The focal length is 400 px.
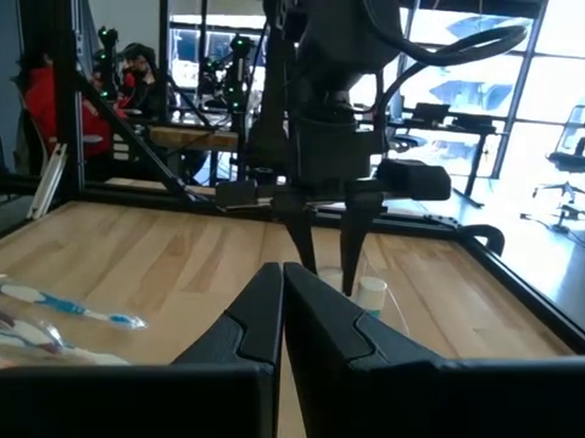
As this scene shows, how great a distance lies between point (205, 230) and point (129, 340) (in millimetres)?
305

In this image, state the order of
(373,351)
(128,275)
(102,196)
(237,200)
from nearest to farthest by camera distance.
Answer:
1. (373,351)
2. (237,200)
3. (128,275)
4. (102,196)

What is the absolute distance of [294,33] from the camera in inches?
12.60

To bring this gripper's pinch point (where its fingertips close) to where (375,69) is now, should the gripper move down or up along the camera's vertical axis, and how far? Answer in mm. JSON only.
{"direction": "up", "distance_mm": 116}

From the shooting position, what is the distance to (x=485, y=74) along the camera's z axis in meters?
4.158

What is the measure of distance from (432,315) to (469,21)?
4.524 metres

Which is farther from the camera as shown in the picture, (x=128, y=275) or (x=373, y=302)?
(x=128, y=275)

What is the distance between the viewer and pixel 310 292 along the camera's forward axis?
3.39 inches

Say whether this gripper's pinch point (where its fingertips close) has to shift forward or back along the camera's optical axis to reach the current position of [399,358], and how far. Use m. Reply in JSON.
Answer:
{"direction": "back", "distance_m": 0.048}

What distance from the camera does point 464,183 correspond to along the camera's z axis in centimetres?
415.2

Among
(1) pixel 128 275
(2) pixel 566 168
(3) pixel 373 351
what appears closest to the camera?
(3) pixel 373 351

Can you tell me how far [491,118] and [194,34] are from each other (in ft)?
9.939

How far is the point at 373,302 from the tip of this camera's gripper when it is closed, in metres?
0.246

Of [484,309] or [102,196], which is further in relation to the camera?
[102,196]

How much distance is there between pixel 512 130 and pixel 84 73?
4385 millimetres

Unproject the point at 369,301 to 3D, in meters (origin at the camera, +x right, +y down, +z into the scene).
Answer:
(0.063, 0.069, 0.341)

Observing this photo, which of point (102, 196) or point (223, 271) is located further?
point (102, 196)

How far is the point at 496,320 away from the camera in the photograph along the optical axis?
1.646 ft

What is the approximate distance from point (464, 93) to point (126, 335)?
4.508 metres

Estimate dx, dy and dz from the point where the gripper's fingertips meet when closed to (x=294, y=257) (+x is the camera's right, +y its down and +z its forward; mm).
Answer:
(2, 40, 495)

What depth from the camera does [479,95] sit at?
4202mm

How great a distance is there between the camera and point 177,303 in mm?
441

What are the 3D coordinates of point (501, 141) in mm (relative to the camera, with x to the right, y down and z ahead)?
(2099, -785, 4240)

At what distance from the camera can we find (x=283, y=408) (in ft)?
1.061

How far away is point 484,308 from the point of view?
528 mm

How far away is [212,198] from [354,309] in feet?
2.372

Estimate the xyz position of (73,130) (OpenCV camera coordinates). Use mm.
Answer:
(-394, -159, 675)
